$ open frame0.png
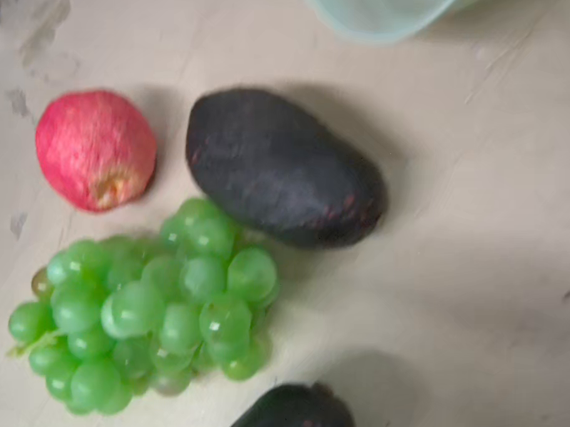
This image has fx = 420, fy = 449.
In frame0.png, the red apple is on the left.
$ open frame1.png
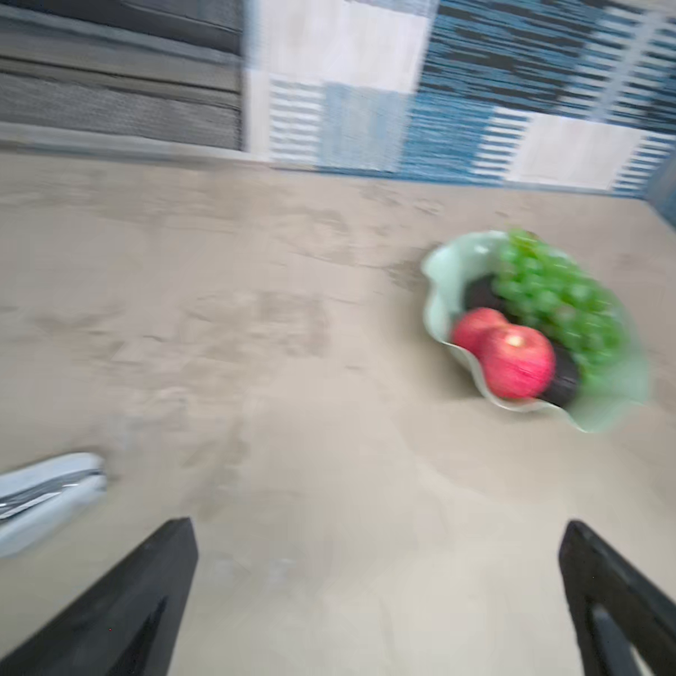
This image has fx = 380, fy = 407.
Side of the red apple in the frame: right.
